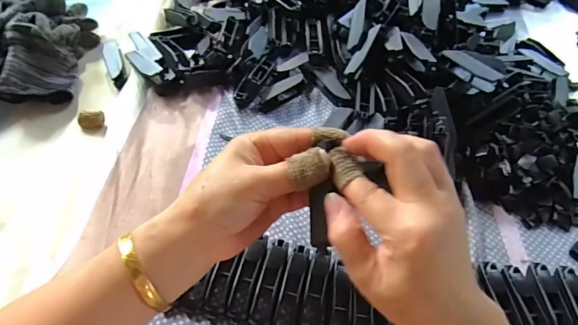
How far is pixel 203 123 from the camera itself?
43.2 centimetres

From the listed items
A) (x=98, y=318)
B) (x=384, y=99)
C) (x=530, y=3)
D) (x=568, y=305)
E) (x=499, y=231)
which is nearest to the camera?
(x=98, y=318)

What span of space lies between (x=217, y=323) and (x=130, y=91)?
0.907 feet

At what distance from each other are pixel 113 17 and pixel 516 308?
1.840 feet

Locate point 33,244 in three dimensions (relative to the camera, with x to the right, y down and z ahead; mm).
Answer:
(-216, 70, 347)

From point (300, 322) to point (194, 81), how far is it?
29.2cm

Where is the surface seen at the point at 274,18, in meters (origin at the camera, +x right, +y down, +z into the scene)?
(-0.017, -0.177, 0.503)

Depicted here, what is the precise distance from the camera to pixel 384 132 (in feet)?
0.77

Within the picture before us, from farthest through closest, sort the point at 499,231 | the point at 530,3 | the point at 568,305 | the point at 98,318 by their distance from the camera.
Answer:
the point at 530,3 → the point at 499,231 → the point at 568,305 → the point at 98,318

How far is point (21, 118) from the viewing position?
43.2 cm

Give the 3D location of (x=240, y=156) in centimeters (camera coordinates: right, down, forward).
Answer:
(-3.1, -0.3, 26.1)

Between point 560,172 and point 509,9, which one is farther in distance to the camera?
point 509,9

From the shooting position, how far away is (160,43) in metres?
0.46

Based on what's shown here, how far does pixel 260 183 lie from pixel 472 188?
244 mm

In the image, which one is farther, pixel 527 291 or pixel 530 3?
pixel 530 3

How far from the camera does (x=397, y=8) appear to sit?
1.625 feet

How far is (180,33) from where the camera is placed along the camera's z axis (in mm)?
509

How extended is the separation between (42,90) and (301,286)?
1.105 feet

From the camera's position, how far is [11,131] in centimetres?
42.0

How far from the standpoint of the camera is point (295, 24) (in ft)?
1.73

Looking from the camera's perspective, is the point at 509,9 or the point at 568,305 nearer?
the point at 568,305

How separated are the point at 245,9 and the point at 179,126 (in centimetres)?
19.1

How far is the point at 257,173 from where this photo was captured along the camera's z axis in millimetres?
246
